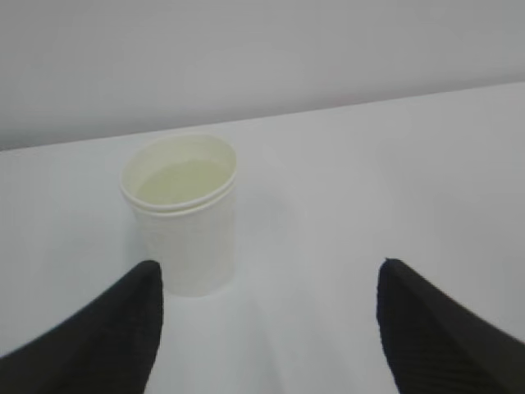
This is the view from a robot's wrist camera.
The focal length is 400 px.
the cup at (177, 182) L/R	left
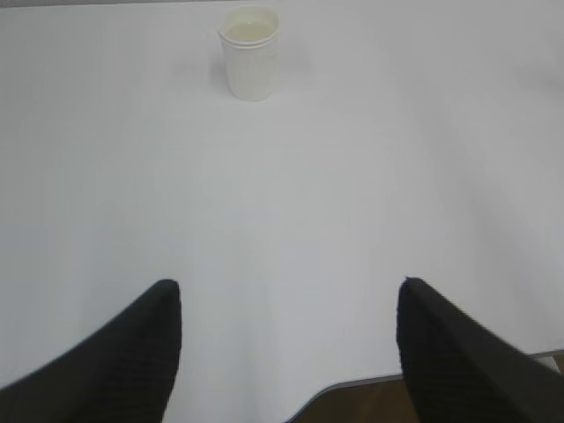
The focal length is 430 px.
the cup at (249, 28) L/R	left
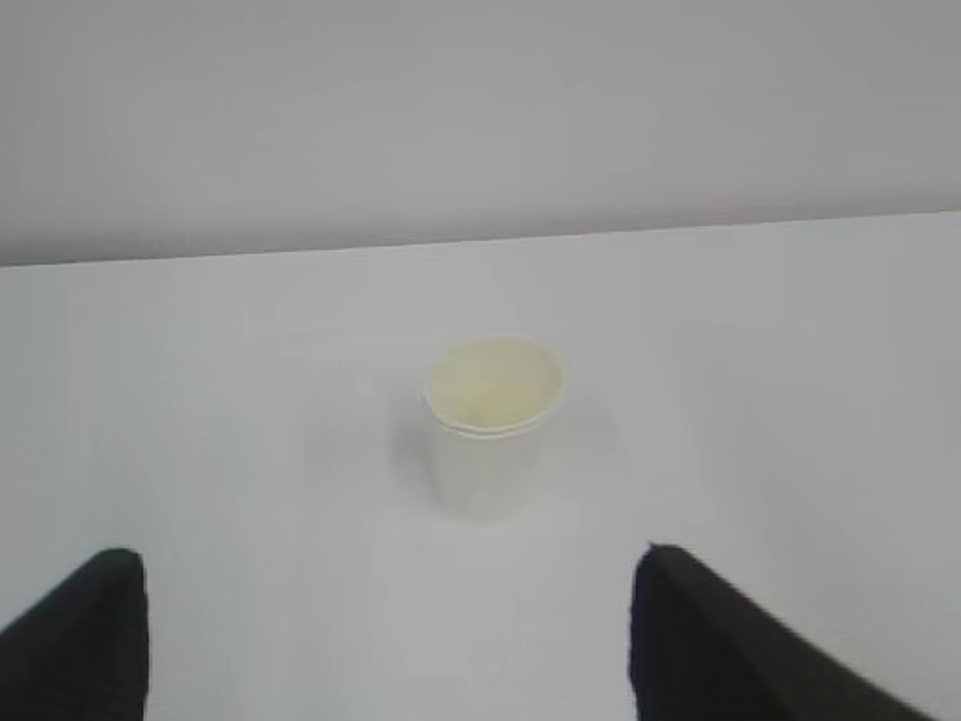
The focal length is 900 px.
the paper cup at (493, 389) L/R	right
